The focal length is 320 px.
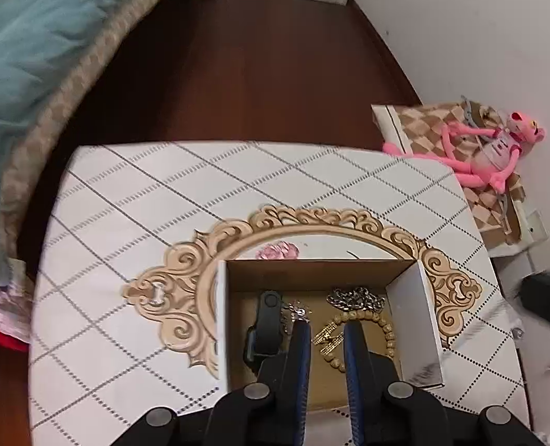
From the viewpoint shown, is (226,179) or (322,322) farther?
(226,179)

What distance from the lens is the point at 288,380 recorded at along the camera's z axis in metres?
0.079

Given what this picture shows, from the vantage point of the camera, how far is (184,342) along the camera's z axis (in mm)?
277

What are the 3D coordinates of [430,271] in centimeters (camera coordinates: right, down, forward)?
(18.6, 5.7, 34.8)

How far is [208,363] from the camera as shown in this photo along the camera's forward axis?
0.269m

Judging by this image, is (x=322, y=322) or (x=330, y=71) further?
(x=330, y=71)

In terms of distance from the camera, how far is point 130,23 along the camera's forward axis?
0.673 metres

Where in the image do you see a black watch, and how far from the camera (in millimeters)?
(267,324), 244 millimeters

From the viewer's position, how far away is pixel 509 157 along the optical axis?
64.8 cm

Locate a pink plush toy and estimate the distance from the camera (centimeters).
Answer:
(489, 152), 70.2 centimeters

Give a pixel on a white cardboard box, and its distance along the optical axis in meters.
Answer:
(421, 308), 0.258 meters

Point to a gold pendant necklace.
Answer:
[329,339]

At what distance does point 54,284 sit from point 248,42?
148.0 cm

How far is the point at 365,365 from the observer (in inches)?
3.38

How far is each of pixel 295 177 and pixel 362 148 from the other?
0.792 meters

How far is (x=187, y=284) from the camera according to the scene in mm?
308

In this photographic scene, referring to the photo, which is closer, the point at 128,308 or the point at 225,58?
the point at 128,308

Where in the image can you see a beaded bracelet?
[388, 328]

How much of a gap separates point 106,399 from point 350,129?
113.1 cm

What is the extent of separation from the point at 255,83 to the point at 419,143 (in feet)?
2.373

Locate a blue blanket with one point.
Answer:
(10,64)

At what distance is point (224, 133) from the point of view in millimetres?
1045

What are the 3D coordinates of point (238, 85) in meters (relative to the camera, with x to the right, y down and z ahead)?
(-0.159, -0.553, 1.201)
